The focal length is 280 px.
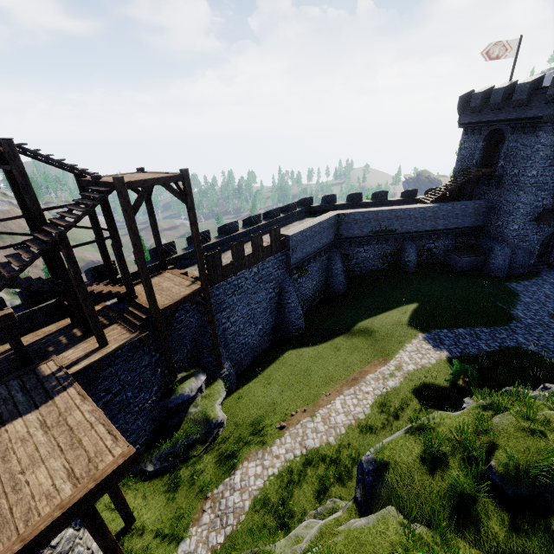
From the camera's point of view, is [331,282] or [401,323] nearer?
[401,323]

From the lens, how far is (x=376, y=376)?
55.8 ft

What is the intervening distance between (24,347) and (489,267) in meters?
36.7

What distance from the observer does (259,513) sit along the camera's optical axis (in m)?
10.9

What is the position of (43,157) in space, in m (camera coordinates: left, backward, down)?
(8.65, -10.27, -4.45)

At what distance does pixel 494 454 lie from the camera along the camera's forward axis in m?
7.71

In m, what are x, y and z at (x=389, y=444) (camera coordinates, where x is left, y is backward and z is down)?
(-3.64, -8.93, 5.40)

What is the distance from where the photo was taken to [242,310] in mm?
20000

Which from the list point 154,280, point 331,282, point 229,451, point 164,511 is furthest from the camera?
point 331,282

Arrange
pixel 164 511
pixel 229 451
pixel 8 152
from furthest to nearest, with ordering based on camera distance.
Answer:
1. pixel 229 451
2. pixel 164 511
3. pixel 8 152

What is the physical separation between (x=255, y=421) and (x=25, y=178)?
1505cm

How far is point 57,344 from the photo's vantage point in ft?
40.4

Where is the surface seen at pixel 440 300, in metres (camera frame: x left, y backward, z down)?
(-14.35, -24.36, 2.09)

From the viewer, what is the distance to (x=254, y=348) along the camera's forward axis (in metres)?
22.3

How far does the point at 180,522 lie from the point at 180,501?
37.7 inches

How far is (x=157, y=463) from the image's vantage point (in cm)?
1316

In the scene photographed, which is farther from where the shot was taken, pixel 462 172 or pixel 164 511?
pixel 462 172

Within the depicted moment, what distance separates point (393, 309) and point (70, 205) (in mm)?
23404

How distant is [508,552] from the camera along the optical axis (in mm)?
6262

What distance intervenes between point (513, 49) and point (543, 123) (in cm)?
813

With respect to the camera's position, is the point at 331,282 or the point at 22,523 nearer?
the point at 22,523

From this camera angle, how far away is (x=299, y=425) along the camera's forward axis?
563 inches

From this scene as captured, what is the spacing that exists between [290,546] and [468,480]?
5231mm
